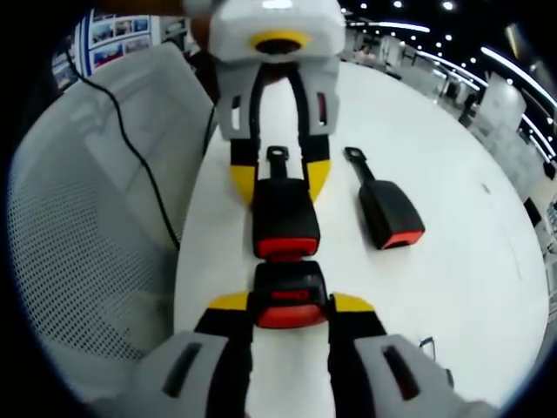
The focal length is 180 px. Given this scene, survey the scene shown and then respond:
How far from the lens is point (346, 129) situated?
11.27 inches

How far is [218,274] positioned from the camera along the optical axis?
13.6 centimetres

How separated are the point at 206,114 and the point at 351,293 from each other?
0.336 metres

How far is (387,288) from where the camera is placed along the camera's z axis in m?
0.132

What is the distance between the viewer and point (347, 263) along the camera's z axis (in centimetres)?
14.6

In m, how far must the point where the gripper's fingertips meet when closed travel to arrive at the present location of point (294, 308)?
0.025

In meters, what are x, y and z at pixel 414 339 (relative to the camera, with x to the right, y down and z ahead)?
(0.114, 0.111, 0.101)

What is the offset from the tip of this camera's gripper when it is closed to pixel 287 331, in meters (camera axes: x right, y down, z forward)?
(-0.002, 0.024, -0.012)

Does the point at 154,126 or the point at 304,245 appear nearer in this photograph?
the point at 304,245

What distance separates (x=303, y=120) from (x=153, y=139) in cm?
16.7

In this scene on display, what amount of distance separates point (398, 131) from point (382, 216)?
29.5cm

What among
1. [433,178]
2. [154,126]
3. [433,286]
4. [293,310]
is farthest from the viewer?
[433,178]

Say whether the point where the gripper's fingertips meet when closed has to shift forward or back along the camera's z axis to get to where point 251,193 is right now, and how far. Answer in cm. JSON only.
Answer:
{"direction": "forward", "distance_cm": 3.2}

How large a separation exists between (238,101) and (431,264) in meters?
0.237

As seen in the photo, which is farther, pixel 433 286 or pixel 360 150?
pixel 360 150

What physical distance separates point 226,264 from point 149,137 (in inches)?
6.47

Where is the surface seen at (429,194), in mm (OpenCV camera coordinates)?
(211, -26, 205)

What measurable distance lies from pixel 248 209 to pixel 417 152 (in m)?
0.325

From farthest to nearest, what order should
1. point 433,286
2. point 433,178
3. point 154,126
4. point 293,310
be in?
point 433,178 → point 154,126 → point 433,286 → point 293,310

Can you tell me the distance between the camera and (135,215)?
0.129 metres

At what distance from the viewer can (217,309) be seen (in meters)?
0.080

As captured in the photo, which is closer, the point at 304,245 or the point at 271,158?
the point at 304,245

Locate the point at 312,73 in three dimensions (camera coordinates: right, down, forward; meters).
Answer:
(0.020, -0.099, 0.102)

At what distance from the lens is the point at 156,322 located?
0.110m

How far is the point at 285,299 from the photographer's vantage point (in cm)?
10.4

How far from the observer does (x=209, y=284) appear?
0.130m

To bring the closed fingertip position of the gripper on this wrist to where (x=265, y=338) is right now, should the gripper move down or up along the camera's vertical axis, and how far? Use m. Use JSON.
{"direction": "down", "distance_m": 0.028}
